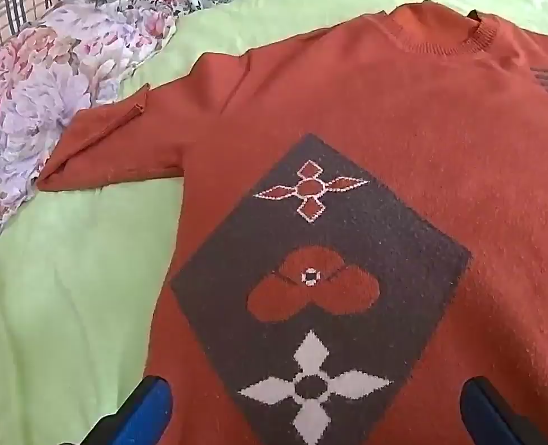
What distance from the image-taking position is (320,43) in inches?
13.88

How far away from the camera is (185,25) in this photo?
511 mm

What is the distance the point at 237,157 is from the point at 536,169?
223 mm

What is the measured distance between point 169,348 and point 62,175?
30.2cm

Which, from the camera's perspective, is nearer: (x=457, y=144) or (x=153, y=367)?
(x=153, y=367)

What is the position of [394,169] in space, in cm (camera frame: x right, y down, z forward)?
(7.8, -3.7, 22.1)

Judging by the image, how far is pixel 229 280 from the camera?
0.201 m

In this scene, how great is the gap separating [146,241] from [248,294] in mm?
116

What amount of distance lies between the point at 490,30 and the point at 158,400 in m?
0.453

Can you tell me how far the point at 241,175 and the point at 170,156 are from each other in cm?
9.2

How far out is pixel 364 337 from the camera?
0.156 meters

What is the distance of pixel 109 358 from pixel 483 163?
0.925ft

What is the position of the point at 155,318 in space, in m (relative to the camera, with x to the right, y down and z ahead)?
(-0.073, 0.056, 0.199)

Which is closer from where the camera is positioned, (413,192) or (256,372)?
(256,372)

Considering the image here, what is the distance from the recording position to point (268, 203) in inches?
9.09

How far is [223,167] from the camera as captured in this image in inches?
10.55

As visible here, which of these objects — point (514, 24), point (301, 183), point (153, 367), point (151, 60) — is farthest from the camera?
point (151, 60)

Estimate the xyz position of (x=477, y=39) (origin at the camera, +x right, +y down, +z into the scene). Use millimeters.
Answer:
(218, -221, 310)

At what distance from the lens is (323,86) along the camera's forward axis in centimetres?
31.2

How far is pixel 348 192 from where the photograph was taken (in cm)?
21.9

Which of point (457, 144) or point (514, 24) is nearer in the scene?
point (457, 144)

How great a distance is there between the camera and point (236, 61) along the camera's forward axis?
0.378 m

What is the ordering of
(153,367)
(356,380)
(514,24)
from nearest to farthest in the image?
(356,380) < (153,367) < (514,24)
